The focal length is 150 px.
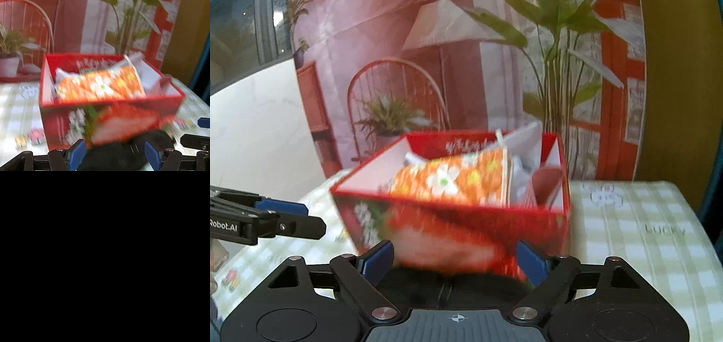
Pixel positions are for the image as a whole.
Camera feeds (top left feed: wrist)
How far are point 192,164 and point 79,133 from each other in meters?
0.21

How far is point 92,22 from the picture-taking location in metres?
0.52

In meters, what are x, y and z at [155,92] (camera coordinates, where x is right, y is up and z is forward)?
(0.116, -0.015, 0.340)

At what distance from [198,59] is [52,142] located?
80.8 centimetres

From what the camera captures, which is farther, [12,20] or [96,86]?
[12,20]

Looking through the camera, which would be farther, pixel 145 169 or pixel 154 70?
pixel 154 70

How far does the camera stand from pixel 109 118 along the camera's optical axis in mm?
259

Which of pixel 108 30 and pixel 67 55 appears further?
pixel 108 30

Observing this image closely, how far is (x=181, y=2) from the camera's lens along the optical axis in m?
0.54

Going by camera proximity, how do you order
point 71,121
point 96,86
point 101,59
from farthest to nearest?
point 101,59 > point 96,86 > point 71,121

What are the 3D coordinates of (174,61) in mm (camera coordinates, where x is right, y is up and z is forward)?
(339, 130, 695)

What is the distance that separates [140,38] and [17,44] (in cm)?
48.2

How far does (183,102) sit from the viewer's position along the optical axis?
1.651ft

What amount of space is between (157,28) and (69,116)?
0.53m

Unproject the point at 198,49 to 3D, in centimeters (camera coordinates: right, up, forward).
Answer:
(49.1, 21.0, 68.5)

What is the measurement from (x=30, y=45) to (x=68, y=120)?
1.357 feet

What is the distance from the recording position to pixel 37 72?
574mm

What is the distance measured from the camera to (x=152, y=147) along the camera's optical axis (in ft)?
0.34

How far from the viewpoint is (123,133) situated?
294 millimetres

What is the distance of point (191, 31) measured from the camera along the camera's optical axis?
24.53 inches

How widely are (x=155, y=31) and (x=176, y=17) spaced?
0.424ft

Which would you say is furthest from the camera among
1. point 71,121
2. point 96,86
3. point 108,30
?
point 108,30

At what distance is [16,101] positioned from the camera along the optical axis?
1.257 ft
